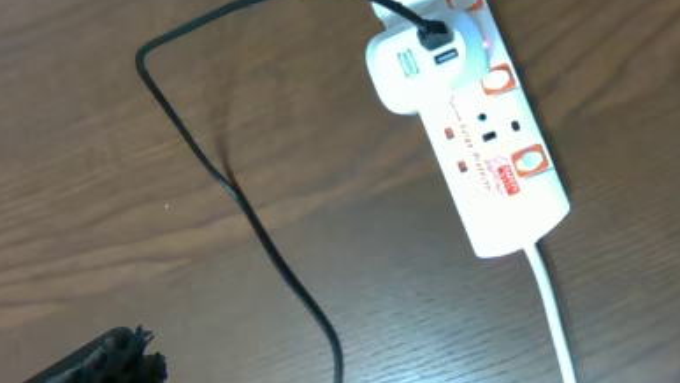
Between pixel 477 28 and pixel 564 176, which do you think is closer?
pixel 477 28

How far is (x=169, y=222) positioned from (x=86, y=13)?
17.0 centimetres

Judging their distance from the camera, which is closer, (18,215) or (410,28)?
(410,28)

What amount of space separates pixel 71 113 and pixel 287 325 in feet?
0.751

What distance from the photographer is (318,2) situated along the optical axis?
0.392 metres

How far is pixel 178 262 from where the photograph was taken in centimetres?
43.5

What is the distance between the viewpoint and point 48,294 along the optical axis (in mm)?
468

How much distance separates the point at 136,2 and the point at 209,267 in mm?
203

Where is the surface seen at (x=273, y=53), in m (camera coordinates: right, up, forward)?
(-0.046, 0.097, 0.404)

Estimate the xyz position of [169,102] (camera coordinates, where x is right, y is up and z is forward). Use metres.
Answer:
(-0.122, 0.065, 0.429)

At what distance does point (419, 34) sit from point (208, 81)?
0.174 meters

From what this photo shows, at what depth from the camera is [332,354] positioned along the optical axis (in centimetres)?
40.5

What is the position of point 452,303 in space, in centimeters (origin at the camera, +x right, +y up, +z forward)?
(7.5, -7.4, 37.9)

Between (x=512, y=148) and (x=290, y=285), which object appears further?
(x=290, y=285)

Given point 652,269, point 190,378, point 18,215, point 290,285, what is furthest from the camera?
point 18,215

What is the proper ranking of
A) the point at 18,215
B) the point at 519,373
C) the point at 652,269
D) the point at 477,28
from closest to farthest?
1. the point at 477,28
2. the point at 652,269
3. the point at 519,373
4. the point at 18,215

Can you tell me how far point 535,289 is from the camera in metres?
0.363

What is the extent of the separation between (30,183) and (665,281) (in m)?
0.460

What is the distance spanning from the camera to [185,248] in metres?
0.432

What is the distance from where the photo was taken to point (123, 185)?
444mm

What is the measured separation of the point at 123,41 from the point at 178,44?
0.045 metres

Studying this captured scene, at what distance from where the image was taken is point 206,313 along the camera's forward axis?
16.96 inches

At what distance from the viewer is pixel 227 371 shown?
1.407 ft
